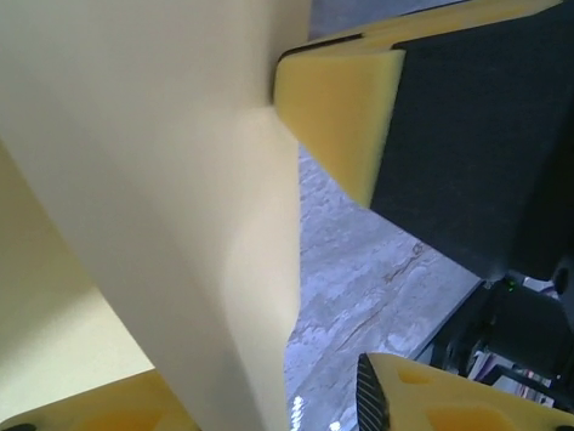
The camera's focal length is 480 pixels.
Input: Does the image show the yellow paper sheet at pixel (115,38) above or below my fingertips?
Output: In the image, the yellow paper sheet at pixel (115,38) is above the fingertips.
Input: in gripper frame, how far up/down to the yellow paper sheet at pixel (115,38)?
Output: Go 6.1 centimeters up.
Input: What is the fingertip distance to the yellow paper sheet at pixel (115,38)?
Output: 7.2 centimeters from the fingertips.
